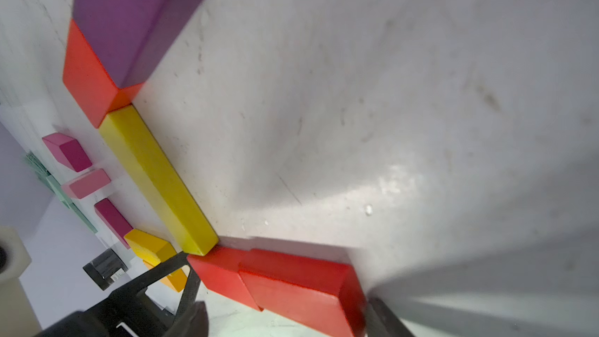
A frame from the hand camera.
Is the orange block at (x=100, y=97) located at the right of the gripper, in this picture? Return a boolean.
False
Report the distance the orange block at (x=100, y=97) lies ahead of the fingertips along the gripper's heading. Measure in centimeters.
5 cm
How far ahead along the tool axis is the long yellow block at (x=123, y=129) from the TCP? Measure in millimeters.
58 mm
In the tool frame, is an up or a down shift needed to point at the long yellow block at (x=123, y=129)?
Up
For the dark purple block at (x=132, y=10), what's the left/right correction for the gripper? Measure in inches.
2 in to the left
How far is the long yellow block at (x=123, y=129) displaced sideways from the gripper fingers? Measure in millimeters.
85 mm to the left
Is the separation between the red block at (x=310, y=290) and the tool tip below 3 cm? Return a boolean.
True
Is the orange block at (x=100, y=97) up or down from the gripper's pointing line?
Up
